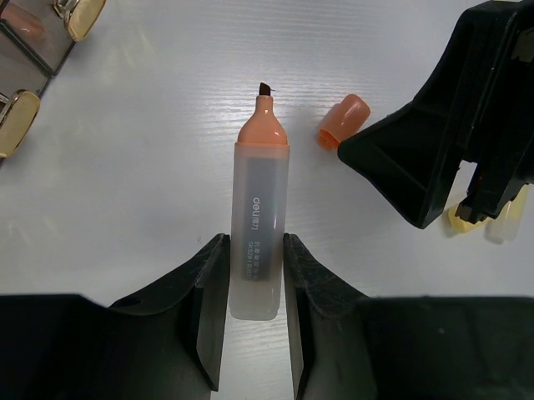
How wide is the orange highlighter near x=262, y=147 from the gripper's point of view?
0.9 inches

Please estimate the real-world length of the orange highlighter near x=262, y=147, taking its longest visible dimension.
4.2 inches

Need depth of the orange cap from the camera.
9.7 inches

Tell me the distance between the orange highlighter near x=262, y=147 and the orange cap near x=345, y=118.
5.1 inches

